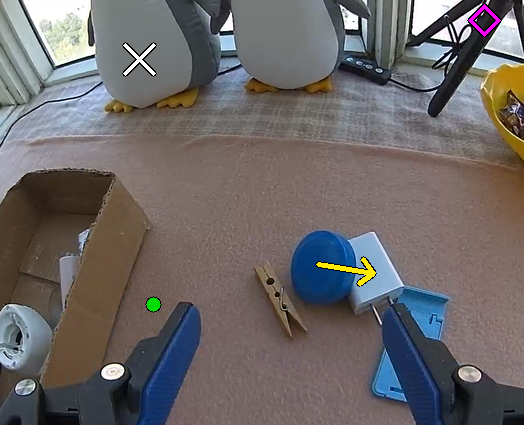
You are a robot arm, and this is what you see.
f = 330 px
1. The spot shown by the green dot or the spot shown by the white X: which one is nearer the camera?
spot shown by the green dot
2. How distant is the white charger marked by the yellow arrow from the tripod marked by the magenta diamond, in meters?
0.273
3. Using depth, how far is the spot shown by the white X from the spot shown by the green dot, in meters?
0.285
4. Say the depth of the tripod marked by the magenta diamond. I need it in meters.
0.223
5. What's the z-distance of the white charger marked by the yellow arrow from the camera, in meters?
0.200
